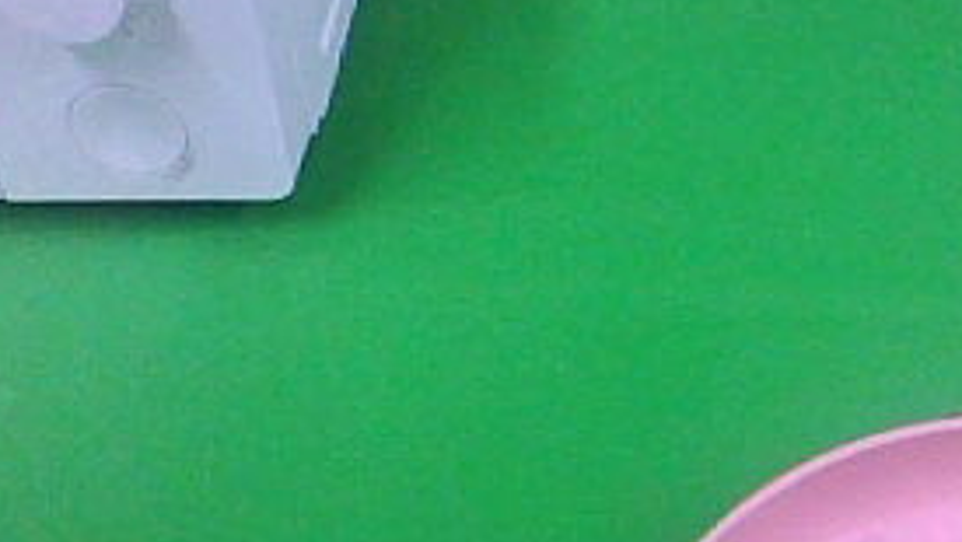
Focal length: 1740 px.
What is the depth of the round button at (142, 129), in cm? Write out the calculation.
Physical span ≈ 3.5 cm
Opposite edges: (71, 129), (187, 129)
Span in pixels = 187 − 71 = 116 px
Depth = focal length × physical span / span in pixels = 1740 × 3.5 / 116 = 52.5 cm
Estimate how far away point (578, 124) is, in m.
0.575
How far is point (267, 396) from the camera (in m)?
0.497
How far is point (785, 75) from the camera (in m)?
0.585
